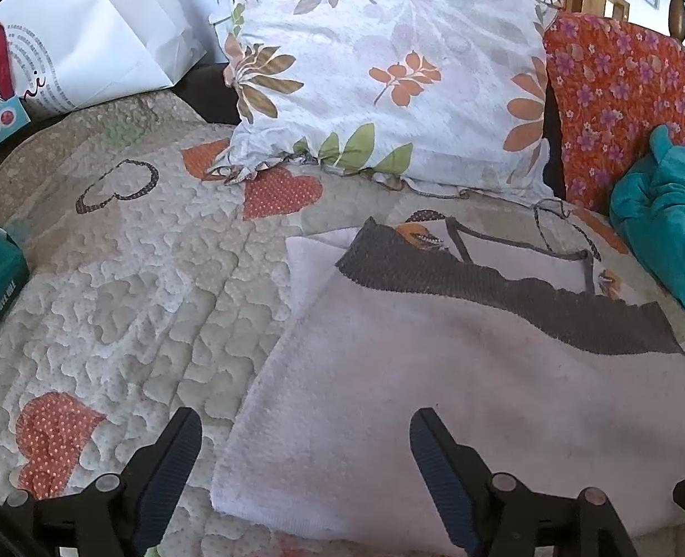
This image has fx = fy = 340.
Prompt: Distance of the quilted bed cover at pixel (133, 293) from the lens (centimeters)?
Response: 24 centimeters

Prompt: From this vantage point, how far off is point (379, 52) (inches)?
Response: 13 inches

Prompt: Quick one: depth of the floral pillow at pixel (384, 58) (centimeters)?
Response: 33 centimeters

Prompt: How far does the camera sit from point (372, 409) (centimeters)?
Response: 18 centimeters

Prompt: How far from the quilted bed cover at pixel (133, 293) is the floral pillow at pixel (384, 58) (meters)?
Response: 0.35 meters

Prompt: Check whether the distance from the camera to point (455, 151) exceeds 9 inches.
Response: yes

